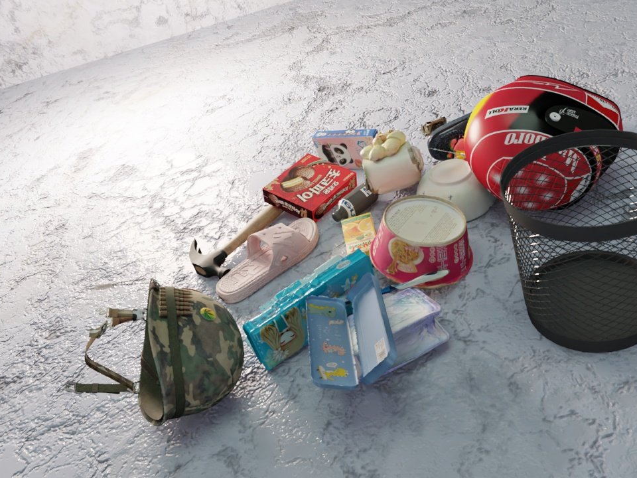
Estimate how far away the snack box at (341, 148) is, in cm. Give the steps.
Edge pixels: (312, 137), (376, 134)
Physical size ≈ 14.3 cm
Size in the image = √((376 - 312)² + (137 - 134)²) = 64 px
Focal length ≈ 610 px
Distance from the camera = focal length × physical size / size in the image = 610 × 14.3 / 64 = 136.3 cm
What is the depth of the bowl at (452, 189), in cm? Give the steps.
Edge pixels: (425, 171), (491, 206)
Physical size ≈ 14.2 cm
Size in the image = √((491 - 425)² + (206 - 171)²) = 75 px
Distance from the camera = focal length × physical size / size in the image = 610 × 14.2 / 75 = 115.5 cm
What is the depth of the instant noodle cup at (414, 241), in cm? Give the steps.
Edge pixels: (369, 252), (472, 252)
Physical size ≈ 17.4 cm
Size in the image = 472 - 369 = 103 px
Distance from the camera = focal length × physical size / size in the image = 610 × 17.4 / 103 = 103.0 cm
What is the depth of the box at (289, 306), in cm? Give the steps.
Edge pixels: (254, 352), (368, 256)
Physical size ≈ 24.3 cm
Size in the image = √((368 - 254)² + (352 - 256)²) = 149 px
Distance from the camera = focal length × physical size / size in the image = 610 × 24.3 / 149 = 99.5 cm
